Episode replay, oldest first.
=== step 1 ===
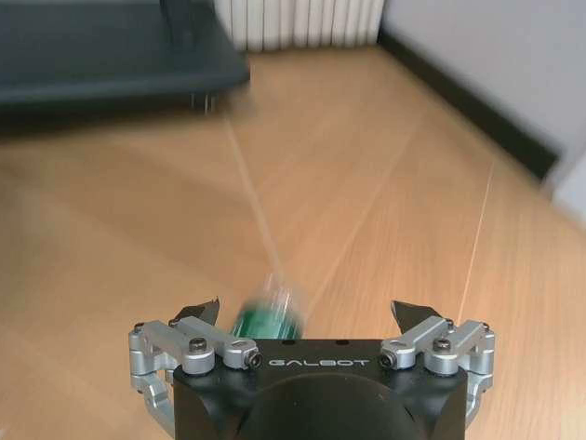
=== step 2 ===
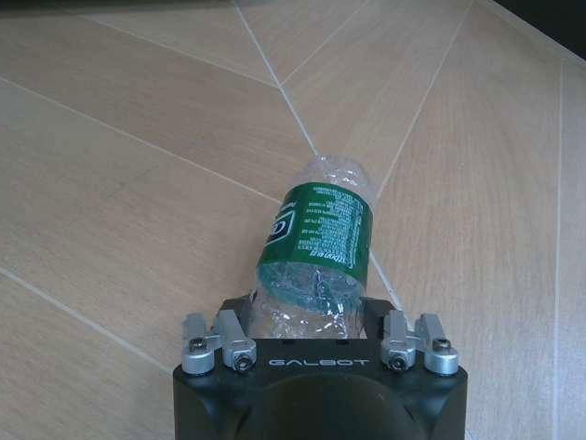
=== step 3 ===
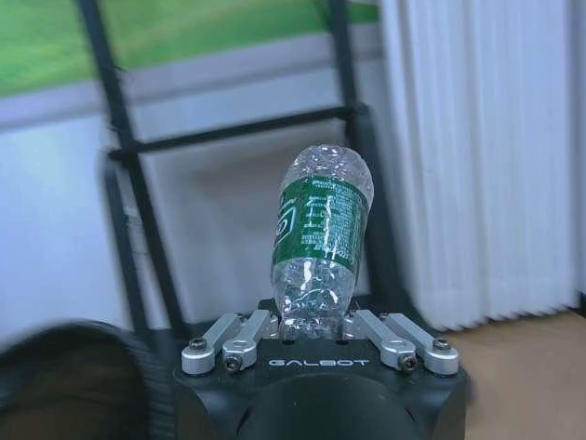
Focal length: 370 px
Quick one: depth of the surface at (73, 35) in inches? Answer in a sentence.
The distance between the lens and the surface at (73, 35) is 34.9in.
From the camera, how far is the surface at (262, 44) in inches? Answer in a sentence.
Measured from the camera, the surface at (262, 44) is 35.0in away.
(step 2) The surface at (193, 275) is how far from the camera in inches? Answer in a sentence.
The distance from the camera to the surface at (193, 275) comes out to 8.8in.
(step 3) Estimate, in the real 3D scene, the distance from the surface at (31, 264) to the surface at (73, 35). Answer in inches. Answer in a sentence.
The actual distance between the surface at (31, 264) and the surface at (73, 35) is close to 25.0in.
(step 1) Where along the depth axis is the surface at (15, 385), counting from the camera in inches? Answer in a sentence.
Looking through the camera, the surface at (15, 385) is about 11.6in away.
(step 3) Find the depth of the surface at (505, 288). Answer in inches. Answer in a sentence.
The surface at (505, 288) lies at roughly 34.1in from the camera.
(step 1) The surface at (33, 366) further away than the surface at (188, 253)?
No.
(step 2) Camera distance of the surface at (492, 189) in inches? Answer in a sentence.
The surface at (492, 189) appears at a camera distance of 11.8in.
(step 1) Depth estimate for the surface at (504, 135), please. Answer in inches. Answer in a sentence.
The picture puts the surface at (504, 135) at a depth of 24.5in.
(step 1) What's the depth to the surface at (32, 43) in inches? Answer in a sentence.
Looking through the camera, the surface at (32, 43) is about 22.0in away.
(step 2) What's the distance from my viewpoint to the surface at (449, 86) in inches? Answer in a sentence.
Judging by eye, the surface at (449, 86) is 15.3in from the camera.
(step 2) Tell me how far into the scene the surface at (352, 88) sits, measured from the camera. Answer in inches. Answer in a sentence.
Along the camera's viewing axis, the surface at (352, 88) is 14.4in out.
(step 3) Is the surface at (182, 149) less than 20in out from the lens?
No.
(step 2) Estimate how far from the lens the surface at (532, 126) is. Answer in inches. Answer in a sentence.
The distance between the lens and the surface at (532, 126) is 14.4in.
